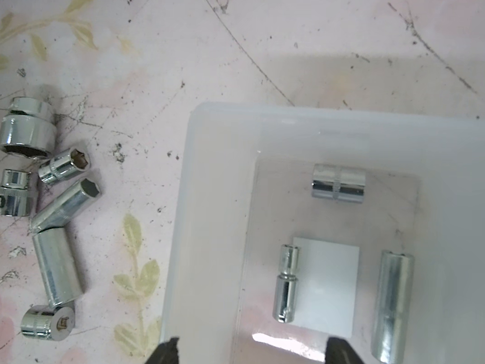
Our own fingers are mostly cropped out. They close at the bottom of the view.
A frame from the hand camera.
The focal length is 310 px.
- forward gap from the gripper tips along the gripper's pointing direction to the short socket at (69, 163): 12.4 centimetres.
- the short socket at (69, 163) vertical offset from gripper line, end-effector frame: Up 0.8 centimetres.
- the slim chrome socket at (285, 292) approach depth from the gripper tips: 6.7 centimetres.
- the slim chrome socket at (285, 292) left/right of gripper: Right.
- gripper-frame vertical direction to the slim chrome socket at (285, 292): Down.
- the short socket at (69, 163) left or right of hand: Left.
